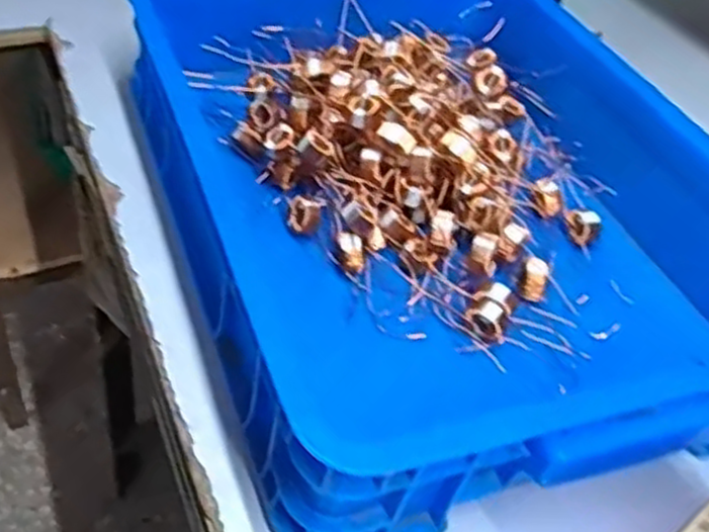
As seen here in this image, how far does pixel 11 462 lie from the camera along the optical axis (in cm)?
109.9

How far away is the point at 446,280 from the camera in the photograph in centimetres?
48.6

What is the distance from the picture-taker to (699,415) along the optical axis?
1.231 feet

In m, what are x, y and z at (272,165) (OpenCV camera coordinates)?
(-0.060, -0.071, 0.519)

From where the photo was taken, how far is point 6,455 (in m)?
1.10

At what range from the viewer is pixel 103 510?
1.08 meters

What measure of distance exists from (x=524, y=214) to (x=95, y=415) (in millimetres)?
842

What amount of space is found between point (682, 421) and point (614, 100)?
29.2cm

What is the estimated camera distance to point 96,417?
3.751 feet

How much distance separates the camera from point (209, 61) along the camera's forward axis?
0.59m

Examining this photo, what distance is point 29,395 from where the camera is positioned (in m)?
1.17

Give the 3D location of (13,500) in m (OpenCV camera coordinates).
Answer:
(-0.503, 0.342, 1.062)

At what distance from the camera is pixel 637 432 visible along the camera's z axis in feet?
1.18

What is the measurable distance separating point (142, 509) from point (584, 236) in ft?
2.65

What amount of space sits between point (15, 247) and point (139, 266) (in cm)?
52.7

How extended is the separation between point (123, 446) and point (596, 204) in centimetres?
69.5

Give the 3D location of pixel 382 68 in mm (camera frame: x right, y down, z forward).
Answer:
(17, -146, 554)
